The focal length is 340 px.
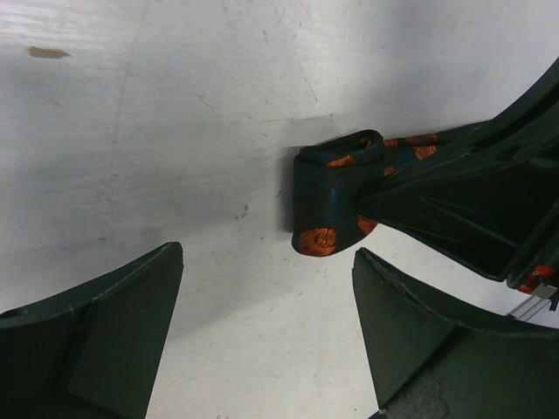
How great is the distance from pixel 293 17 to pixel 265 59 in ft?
0.09

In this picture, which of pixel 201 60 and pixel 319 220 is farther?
pixel 319 220

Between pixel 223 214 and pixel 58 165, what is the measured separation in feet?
0.27

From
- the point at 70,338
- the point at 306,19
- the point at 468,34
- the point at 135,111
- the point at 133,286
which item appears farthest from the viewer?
the point at 468,34

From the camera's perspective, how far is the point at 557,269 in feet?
0.48

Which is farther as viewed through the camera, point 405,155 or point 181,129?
point 405,155

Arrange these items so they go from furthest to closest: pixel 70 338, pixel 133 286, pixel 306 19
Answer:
pixel 306 19 > pixel 133 286 > pixel 70 338

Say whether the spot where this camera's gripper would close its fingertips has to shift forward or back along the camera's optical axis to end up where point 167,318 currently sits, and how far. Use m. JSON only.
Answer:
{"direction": "back", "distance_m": 0.020}

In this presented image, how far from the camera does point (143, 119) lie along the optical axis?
0.15 meters

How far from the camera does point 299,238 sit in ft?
0.66

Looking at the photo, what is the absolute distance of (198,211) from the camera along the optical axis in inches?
7.10

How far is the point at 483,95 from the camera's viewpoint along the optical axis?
0.31 metres

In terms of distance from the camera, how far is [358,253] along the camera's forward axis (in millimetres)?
140

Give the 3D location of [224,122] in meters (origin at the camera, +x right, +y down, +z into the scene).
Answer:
(-0.027, -0.046, 0.174)

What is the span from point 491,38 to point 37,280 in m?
0.36

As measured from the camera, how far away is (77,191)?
14.5 cm

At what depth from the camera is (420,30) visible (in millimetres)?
236

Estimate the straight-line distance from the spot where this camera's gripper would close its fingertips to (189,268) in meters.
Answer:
0.06

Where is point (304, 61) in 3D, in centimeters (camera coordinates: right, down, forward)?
(1.5, -8.4, 19.0)

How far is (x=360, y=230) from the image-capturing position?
20.6 cm

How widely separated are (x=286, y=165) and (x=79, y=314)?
0.15m

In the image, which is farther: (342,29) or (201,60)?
(342,29)

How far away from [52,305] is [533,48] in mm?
436

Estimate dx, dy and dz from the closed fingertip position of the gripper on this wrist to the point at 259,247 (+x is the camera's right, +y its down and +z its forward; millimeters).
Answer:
(-6, 4, 61)

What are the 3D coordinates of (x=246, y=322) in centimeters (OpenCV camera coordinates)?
(-2.0, 7.1, 22.3)

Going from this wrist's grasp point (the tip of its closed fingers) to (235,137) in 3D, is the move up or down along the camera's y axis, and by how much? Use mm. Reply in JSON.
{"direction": "up", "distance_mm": 57}

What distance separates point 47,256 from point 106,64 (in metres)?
0.08
